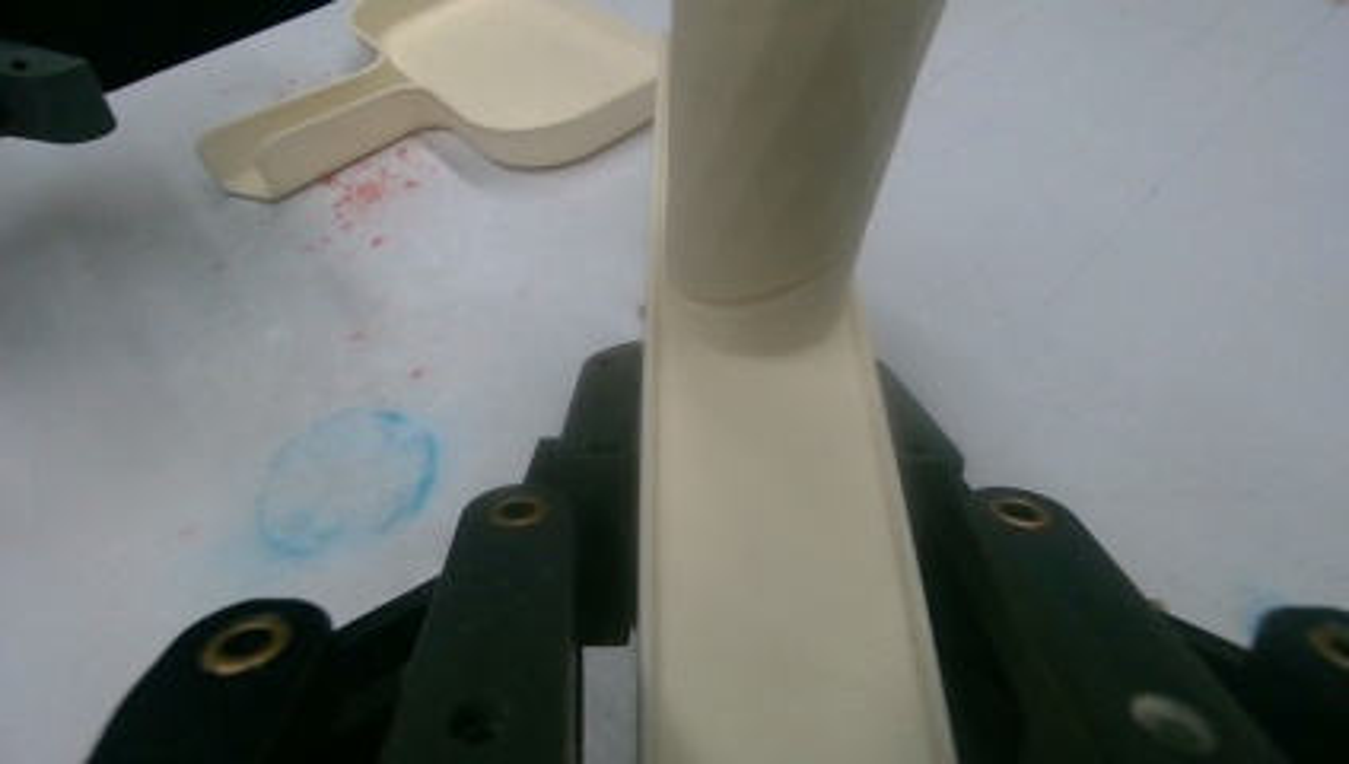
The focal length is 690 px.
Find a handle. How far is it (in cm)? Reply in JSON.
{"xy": [307, 135], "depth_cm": 25.6}
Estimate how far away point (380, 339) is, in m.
0.212
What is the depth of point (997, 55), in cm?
27.2
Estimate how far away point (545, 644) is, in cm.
5.5
